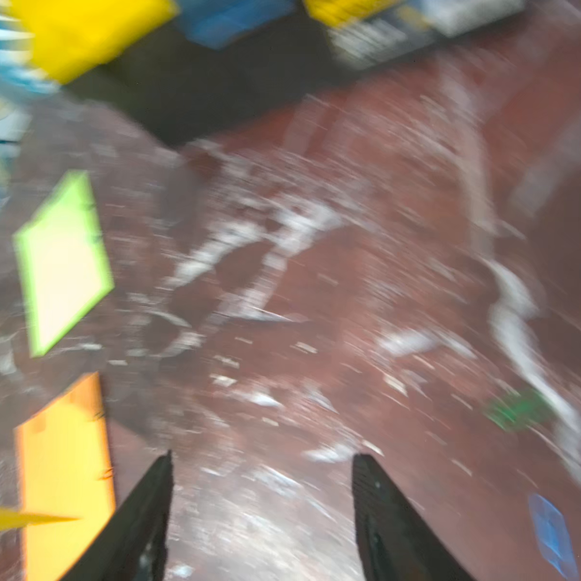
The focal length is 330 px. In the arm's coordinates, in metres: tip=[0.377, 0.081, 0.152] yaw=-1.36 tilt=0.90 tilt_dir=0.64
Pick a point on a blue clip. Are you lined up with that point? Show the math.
Blue clip: at (551, 531)
Going straight down, the gripper lands at: (363, 436)
Gap right in the image ≈ 0.089 m
Gap up in the image ≈ -0.037 m
Image right, in the arm's axes = (cos(yaw), sin(yaw)) = (cos(-1.36), sin(-1.36)) = (0.209, -0.978)
Image up, in the arm's axes = (-sin(yaw), cos(yaw)) = (0.978, 0.209)
Move = gap right · image right + gap up · image up = 0.089 · (0.209, -0.978) + (-0.037) · (0.978, 0.209) = (-0.018, -0.095) m
New position = tip + move = (0.377, 0.081) + (-0.018, -0.095) = (0.359, -0.014) m
Distance to move = √((-0.018)² + (-0.095)²) = 0.097 m
Lined up (within 0.02 m)? 0.097 ≥ 0.02, so no
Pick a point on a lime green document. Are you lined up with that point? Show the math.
Lime green document: at (67, 279)
Going straight down, the gripper lands at: (363, 436)
Gap right in the image ≈ -0.372 m
Gap up in the image ≈ 0.164 m
Image right, in the arm's axes = (cos(yaw), sin(yaw)) = (cos(-1.36), sin(-1.36)) = (0.209, -0.978)
Image up, in the arm's axes = (-sin(yaw), cos(yaw)) = (0.978, 0.209)
Move = gap right · image right + gap up · image up = -0.372 · (0.209, -0.978) + 0.164 · (0.978, 0.209) = (0.083, 0.398) m
New position = tip + move = (0.377, 0.081) + (0.083, 0.398) = (0.460, 0.479) m
Distance to move = √(0.083² + 0.398²) = 0.407 m
Lined up (within 0.02 m)? 0.407 ≥ 0.02, so no
